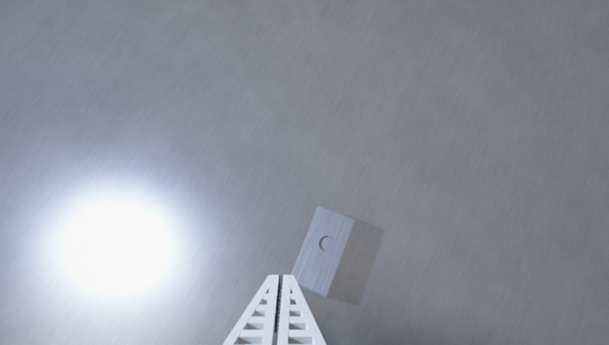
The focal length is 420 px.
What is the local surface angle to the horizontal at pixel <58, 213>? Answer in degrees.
around 0 deg

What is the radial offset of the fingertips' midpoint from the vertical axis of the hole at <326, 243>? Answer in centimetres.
around 5 cm

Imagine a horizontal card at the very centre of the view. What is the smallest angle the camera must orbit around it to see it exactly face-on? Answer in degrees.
around 17 deg

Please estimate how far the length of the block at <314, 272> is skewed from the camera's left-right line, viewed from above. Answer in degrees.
around 68 deg

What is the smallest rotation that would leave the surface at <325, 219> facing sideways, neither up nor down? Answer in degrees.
around 90 deg

